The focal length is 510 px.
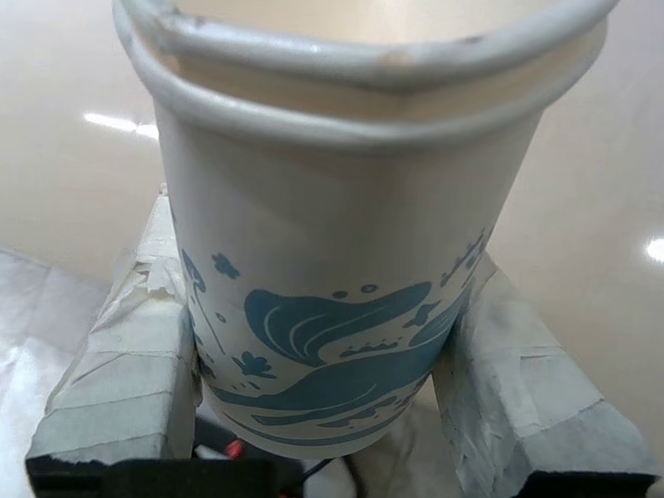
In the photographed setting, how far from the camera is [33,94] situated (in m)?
0.305

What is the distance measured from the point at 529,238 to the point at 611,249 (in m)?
0.031

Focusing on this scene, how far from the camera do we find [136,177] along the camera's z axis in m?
0.277

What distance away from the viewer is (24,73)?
31.0 cm

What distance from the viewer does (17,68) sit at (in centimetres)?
31.3

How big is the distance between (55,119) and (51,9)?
8.2 cm

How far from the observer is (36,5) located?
0.320m

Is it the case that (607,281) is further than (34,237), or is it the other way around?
(34,237)

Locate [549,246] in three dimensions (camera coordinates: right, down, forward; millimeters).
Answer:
(90, -1, 229)

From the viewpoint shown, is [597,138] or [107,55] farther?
[107,55]

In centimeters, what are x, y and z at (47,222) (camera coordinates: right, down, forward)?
(-16.6, -1.5, 28.3)

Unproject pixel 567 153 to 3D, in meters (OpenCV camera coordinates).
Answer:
(0.100, -0.041, 0.235)

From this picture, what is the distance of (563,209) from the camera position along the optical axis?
23.1 cm

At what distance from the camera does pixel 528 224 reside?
23.2 centimetres

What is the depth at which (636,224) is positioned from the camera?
0.735 ft

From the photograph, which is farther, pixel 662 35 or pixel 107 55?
pixel 107 55

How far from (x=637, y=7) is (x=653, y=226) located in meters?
0.099

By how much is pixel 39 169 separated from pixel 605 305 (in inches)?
11.89

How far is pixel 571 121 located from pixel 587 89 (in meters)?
0.016

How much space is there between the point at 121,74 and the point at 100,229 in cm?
9.6

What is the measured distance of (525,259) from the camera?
0.229 metres
